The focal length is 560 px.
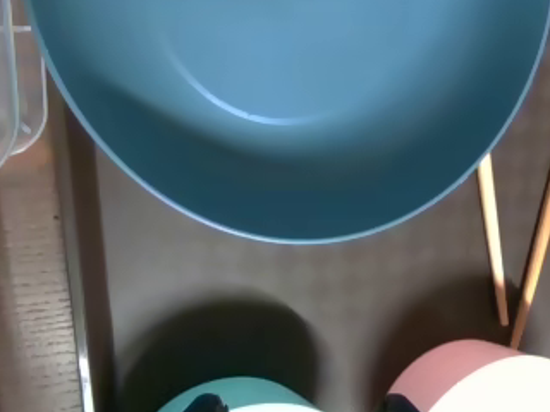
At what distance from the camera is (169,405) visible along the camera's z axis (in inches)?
10.23

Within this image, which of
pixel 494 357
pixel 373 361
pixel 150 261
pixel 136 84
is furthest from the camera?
pixel 373 361

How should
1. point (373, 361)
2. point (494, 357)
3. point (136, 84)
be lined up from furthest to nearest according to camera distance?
point (373, 361)
point (494, 357)
point (136, 84)

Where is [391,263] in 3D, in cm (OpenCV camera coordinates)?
(6.1, 3.0, 29.0)

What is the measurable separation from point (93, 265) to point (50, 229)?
0.023m

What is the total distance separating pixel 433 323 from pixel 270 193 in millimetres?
137

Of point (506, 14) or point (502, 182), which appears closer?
point (506, 14)

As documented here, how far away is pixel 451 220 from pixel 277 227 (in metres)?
0.123

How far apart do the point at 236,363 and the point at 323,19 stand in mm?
167

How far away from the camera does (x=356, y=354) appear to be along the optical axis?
296 millimetres

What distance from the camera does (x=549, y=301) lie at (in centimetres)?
33.1

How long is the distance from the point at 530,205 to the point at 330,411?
16.1 cm

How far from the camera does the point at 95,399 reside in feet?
0.834

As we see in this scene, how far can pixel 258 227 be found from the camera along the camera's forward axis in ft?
0.698

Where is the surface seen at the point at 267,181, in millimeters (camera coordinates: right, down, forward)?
(-3, -10, 238)

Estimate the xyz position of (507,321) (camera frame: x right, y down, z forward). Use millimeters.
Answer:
(137, 69, 321)

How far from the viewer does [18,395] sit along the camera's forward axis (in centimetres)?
24.3

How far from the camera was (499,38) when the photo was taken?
0.241m

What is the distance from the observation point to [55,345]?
244 mm

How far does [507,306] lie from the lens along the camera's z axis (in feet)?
1.058

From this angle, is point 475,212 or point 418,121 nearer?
point 418,121

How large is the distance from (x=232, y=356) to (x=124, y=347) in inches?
2.05

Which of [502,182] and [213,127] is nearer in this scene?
[213,127]
